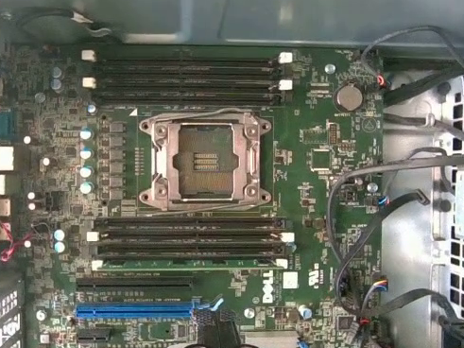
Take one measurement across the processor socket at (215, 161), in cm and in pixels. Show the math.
Actual size ≈ 8.4 cm
Opposite edges: (152, 161), (259, 161)
Size in the image = 259 - 152 = 107 px
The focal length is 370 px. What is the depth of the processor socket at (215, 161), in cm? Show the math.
Distance from the camera = focal length · actual size / size in the image = 370 · 8.4 / 107 = 29.0 cm
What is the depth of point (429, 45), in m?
0.291
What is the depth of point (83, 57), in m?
0.276
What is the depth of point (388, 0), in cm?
22.3
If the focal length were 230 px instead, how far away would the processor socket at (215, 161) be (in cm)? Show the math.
Distance from the camera = focal length · actual size / size in the image = 230 · 8.4 / 107 = 18.1 cm
